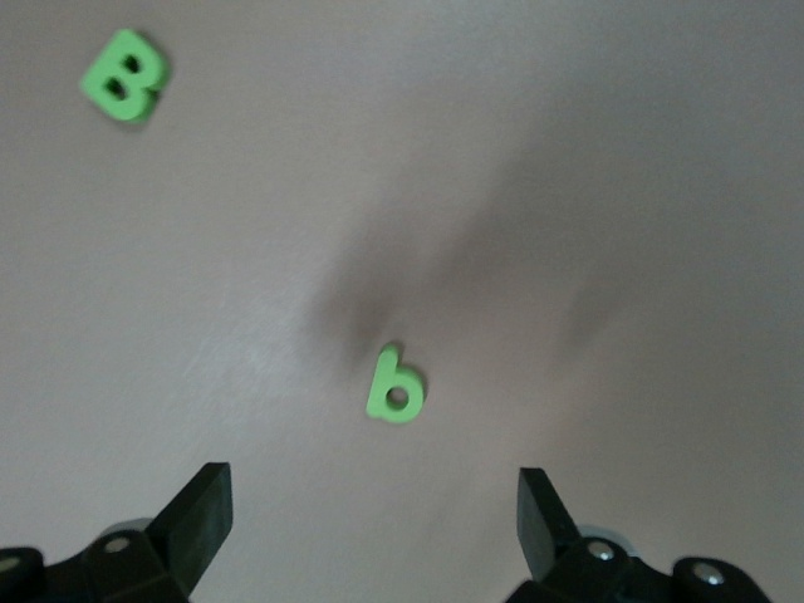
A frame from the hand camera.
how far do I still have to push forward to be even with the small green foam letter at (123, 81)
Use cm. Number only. 4.3
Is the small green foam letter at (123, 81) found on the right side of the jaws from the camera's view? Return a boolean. false
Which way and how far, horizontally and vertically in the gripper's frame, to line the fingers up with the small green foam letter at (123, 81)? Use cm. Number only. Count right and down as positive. [-10.3, -15.0]
